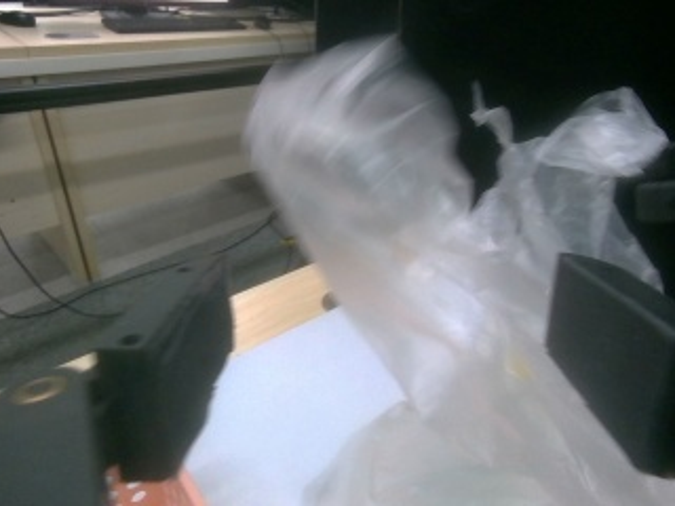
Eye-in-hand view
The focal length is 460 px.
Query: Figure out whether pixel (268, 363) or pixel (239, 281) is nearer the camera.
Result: pixel (268, 363)
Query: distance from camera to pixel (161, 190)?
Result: 5.2 feet
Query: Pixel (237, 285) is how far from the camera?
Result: 5.3 feet
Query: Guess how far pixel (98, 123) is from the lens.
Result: 4.4 feet
